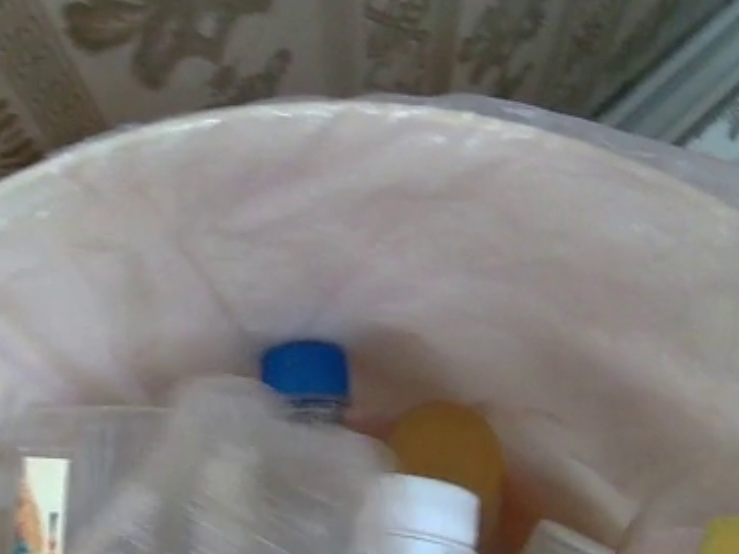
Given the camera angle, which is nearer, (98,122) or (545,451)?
(98,122)

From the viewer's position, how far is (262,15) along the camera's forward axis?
0.718 ft

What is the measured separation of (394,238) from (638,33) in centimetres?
36.7

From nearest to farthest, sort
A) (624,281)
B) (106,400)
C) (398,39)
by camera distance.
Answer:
(624,281) < (106,400) < (398,39)

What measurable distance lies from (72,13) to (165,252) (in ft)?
0.19

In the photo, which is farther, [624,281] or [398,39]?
[398,39]

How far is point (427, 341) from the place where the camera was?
23.8 centimetres

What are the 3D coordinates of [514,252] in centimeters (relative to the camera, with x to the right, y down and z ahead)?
(3.3, -0.6, 18.5)

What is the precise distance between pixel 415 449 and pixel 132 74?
148mm

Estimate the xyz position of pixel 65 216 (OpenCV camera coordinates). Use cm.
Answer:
(-6.5, -1.3, 16.4)

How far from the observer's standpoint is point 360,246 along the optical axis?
196mm

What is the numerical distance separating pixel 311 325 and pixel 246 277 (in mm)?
40

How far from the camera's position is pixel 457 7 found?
30.2cm

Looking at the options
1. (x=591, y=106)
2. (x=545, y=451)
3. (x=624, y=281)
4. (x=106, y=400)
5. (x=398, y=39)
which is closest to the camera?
(x=624, y=281)

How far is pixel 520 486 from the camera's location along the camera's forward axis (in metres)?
0.28

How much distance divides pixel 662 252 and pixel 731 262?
1.3 centimetres

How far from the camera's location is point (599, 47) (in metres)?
0.46

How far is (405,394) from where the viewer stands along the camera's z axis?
271mm

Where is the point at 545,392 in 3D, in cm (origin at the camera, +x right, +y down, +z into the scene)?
(5.0, 3.3, 23.3)

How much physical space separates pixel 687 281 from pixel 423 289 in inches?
2.63

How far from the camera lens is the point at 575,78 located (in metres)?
0.47

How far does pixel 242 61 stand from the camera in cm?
22.8
